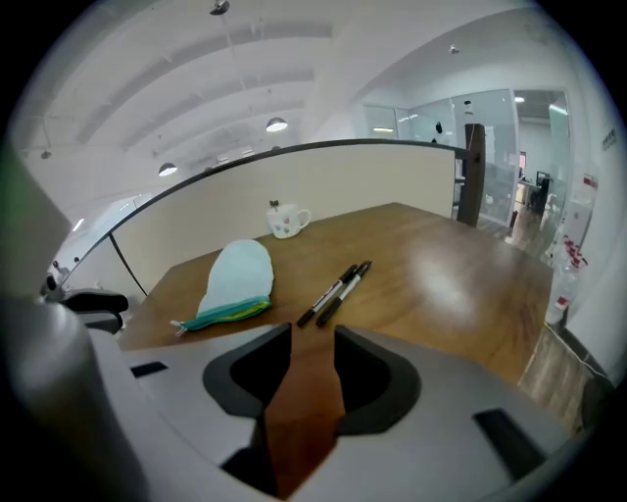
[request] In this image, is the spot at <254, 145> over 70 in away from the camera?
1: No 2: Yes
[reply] 2
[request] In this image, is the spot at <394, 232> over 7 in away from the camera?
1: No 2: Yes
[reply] 2
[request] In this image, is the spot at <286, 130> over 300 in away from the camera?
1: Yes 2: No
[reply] 2
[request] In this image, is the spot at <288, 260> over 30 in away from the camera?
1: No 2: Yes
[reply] 1
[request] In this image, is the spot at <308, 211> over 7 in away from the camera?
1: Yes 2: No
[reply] 1
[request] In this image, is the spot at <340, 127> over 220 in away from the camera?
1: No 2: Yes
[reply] 1
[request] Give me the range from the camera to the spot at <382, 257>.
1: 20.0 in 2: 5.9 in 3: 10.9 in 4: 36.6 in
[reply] 3
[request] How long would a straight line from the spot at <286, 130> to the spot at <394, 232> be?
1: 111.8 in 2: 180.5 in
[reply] 2
